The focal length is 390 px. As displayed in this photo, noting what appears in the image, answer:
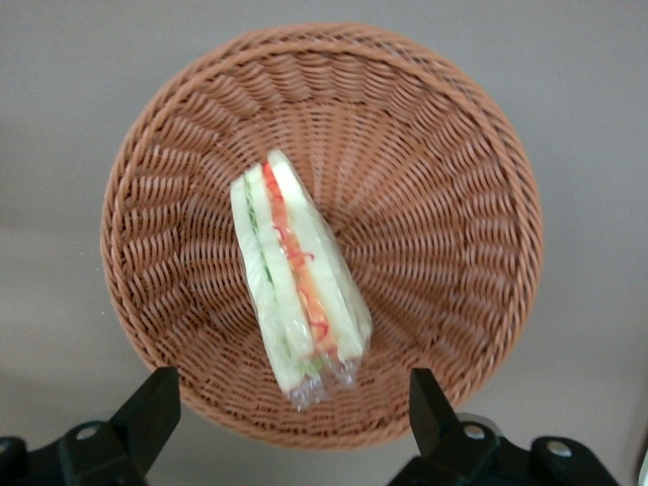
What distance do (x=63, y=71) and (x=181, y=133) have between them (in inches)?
4.45

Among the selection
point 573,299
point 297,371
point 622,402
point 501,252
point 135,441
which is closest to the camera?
point 135,441

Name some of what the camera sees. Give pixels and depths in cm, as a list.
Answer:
- sandwich [299, 274]: 21.9 cm
- basket [446, 193]: 29.0 cm

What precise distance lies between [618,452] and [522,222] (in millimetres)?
270

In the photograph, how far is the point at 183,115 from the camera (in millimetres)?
250

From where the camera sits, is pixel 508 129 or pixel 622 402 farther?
pixel 622 402

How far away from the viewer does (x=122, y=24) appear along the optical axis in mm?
277

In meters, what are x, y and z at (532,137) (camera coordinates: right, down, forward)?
(0.154, -0.083, 0.293)

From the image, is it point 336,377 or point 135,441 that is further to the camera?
point 336,377

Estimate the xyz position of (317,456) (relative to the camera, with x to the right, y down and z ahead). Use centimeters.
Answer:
(-0.9, 19.2, 36.1)

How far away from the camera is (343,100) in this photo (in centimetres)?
27.5

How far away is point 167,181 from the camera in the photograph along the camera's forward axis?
0.275m

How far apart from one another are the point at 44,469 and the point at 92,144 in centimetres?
26.4

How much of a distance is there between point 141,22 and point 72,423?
1.128 ft

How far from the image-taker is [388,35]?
0.743ft

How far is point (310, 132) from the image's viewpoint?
281 mm

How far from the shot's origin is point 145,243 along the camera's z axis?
278mm

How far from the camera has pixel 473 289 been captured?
0.294 m
